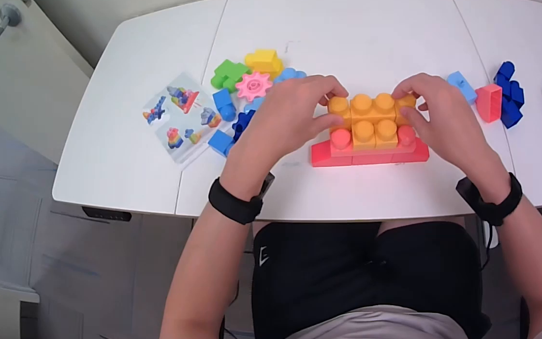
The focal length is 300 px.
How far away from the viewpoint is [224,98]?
54.5 cm

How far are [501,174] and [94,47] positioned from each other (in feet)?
3.56

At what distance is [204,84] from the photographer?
0.60 m

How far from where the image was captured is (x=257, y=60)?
50.7 centimetres

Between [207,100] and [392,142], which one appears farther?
[207,100]

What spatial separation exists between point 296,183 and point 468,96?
353 mm

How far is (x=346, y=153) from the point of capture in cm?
43.1

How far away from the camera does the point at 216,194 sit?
36.2 centimetres

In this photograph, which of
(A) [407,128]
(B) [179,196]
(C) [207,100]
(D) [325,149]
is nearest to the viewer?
(A) [407,128]

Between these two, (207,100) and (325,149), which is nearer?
(325,149)

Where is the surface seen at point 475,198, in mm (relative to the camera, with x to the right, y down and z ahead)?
(264, 42, 319)

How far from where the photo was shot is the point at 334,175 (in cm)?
47.6

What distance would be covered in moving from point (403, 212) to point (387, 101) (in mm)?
202

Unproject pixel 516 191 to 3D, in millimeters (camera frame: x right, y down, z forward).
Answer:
(281, 30, 255)

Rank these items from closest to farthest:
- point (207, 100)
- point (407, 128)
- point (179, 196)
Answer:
point (407, 128)
point (179, 196)
point (207, 100)

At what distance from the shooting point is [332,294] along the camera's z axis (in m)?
0.48

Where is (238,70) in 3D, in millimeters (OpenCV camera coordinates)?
(-66, -193, 558)

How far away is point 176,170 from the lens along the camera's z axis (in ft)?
1.79

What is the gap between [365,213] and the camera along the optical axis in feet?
1.57

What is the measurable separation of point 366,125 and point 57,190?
729mm

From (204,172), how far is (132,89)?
12.64 inches

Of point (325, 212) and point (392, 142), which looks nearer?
point (392, 142)

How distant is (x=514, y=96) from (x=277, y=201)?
49.2cm
